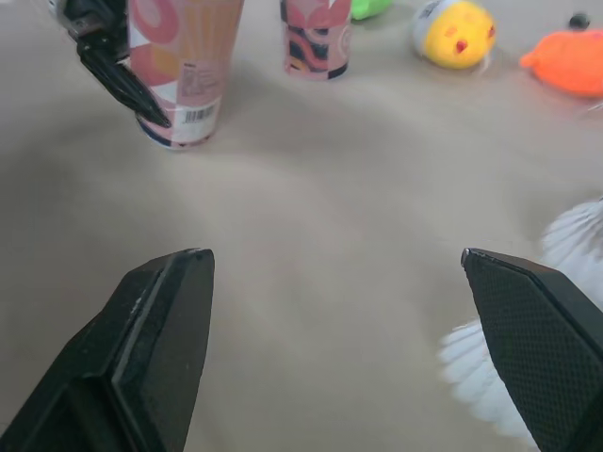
Looking through the camera, the surface at x=462, y=21 is about 14 inches away.
The camera sees the surface at x=167, y=51 at a depth of 10 inches.
The direct distance between the surface at x=573, y=217 and the surface at x=309, y=47 works out to 10 inches.
Between the surface at x=573, y=217 and the surface at x=309, y=47, the more distant from the lens is the surface at x=309, y=47.
The surface at x=189, y=296 lies at roughly 3 inches from the camera.
The surface at x=209, y=85 lies at a distance from the surface at x=462, y=21 of about 10 inches.
Seen from the camera, the surface at x=209, y=85 lies at a depth of 11 inches.
